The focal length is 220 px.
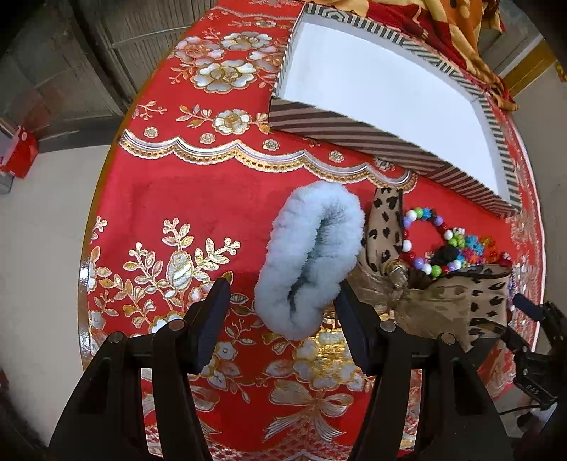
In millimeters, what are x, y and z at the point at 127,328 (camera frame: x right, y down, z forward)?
(-113, 71, 119)

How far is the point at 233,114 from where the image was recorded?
16.0 cm

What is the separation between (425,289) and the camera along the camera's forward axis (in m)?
0.103

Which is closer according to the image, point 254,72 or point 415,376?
point 415,376

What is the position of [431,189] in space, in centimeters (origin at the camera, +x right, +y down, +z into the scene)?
(14.4, -4.0, 17.0)

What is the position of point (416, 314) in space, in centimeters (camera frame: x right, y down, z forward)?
(7.5, 4.5, 9.7)

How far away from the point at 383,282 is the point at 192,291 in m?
0.122

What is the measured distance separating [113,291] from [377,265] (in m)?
0.185

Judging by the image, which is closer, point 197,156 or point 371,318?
point 371,318

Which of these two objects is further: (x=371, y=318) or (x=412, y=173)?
(x=412, y=173)

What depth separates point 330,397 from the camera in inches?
5.09

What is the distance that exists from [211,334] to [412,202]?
180 mm

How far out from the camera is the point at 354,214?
105mm

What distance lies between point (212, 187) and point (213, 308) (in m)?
0.088

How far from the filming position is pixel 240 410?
121 millimetres

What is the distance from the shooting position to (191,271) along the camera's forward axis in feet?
0.446

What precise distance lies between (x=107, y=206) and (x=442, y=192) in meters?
0.294

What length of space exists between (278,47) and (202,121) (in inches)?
5.42

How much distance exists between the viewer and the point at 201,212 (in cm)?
14.4

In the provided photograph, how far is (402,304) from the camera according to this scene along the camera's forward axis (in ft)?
0.354

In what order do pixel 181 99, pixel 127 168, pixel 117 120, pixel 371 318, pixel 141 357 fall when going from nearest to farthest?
pixel 141 357, pixel 371 318, pixel 127 168, pixel 181 99, pixel 117 120

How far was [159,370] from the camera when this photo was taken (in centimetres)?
5.2

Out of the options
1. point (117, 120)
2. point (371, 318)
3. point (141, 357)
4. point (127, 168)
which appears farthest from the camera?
point (117, 120)
